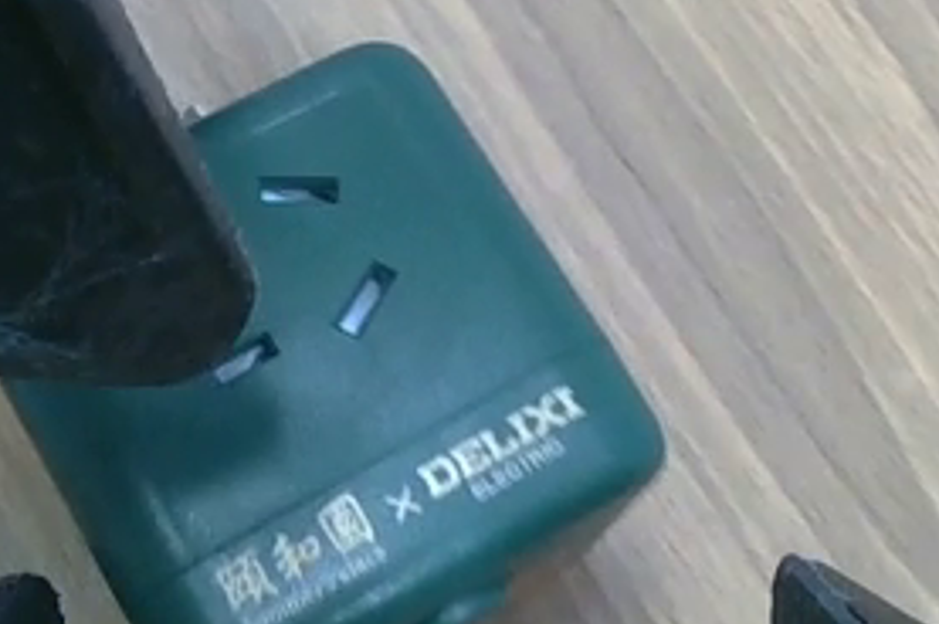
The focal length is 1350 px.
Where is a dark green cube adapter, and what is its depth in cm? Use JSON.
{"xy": [425, 425], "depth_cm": 13.2}
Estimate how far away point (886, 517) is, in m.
0.19
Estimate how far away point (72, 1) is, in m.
0.08
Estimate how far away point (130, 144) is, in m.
0.09
